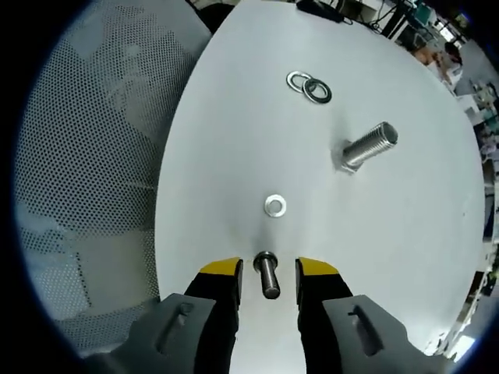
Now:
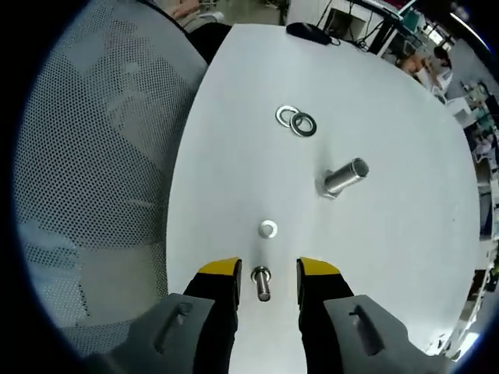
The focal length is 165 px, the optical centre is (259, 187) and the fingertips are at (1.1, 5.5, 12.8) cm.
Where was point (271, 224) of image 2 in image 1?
[279, 200]
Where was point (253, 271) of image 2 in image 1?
[256, 257]
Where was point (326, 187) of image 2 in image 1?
[344, 158]
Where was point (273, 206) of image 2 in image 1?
[280, 183]
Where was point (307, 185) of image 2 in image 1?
[322, 156]
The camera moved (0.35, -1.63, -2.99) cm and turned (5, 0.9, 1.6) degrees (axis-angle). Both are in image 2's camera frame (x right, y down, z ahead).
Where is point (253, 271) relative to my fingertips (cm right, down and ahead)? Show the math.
Match in image 1: (256, 257)
Lens distortion: small
Without the rotation = (256, 257) rotated by (-5, -0.9, -1.6) degrees = (255, 275)
Shift in y = 275 - 271 = 4 px, too small to triangulate
Estimated depth ~ 16.3 cm
Right of the camera ~ -0.7 cm
Down from the camera ~ 9.1 cm
From the fingertips = (right, down, depth) - fingertips = (-0.7, 9.1, 16.3) - (1.1, 5.5, 12.8) = (-1.8, 3.6, 3.5) cm
Between the fingers? no
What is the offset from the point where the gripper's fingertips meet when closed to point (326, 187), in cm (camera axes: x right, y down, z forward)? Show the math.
Match in image 1: (344, 158)
Lens distortion: too large to triangulate
Estimated depth ~ 17.3 cm
Right of the camera ~ 7.4 cm
Down from the camera ~ 0.0 cm
From the fingertips = (right, down, depth) - fingertips = (7.4, 0.0, 17.3) - (1.1, 5.5, 12.8) = (6.3, -5.5, 4.5) cm
Between the fingers? no
